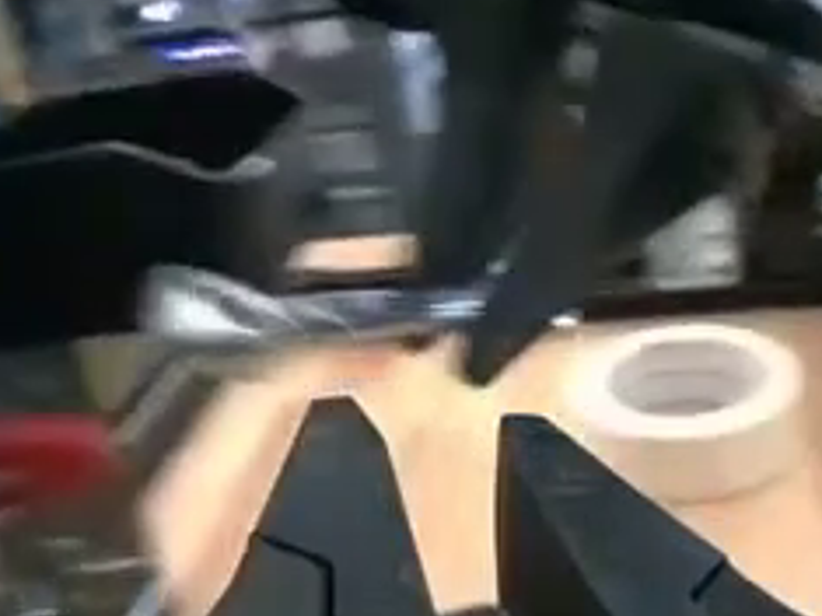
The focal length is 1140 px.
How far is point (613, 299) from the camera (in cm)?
72.6
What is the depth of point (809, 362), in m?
0.641
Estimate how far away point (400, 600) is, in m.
0.067
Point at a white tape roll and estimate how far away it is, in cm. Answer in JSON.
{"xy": [683, 393], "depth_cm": 59.7}
